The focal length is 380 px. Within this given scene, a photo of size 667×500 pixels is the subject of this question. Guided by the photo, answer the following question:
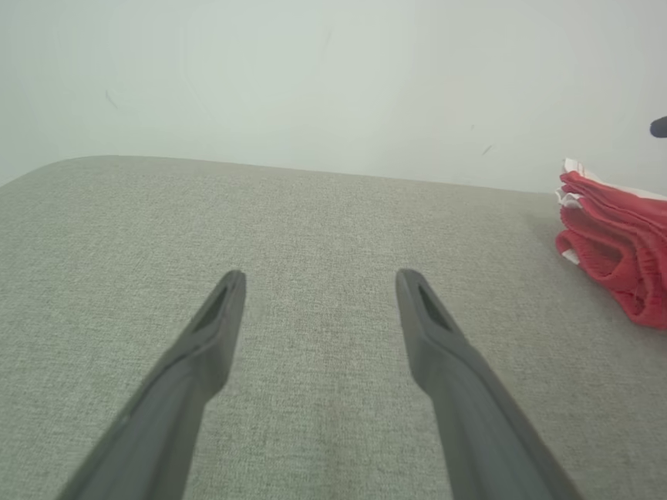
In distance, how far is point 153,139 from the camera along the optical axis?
1.979ft

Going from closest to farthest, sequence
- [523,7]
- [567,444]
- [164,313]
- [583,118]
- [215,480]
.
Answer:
[215,480] → [567,444] → [164,313] → [523,7] → [583,118]

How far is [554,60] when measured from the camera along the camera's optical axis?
549mm

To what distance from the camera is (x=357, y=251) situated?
29.7cm

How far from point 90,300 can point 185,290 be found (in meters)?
0.060

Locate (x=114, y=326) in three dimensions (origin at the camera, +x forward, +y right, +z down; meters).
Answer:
(0.216, -0.131, 0.046)

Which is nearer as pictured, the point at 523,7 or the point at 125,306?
the point at 125,306

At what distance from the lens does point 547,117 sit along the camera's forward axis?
590 mm

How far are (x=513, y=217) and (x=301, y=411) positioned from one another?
0.296m

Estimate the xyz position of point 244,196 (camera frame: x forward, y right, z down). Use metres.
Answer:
(0.367, -0.086, -0.052)

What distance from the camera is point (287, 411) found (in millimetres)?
185

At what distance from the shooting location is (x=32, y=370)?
0.188 m

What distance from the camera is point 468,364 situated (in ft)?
0.254

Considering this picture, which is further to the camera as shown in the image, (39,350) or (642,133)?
(642,133)

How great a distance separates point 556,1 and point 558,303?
0.463 meters

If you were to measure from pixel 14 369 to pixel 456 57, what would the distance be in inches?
23.74

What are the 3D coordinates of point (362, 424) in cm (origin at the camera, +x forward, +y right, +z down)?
(18.4, 1.5, 8.8)

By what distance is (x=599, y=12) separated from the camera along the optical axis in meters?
0.517

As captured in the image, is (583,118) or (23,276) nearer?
(23,276)

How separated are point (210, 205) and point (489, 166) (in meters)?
0.478

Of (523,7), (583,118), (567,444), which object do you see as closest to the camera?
(567,444)

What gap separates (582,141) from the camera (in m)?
0.609

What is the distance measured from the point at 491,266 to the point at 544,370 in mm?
96
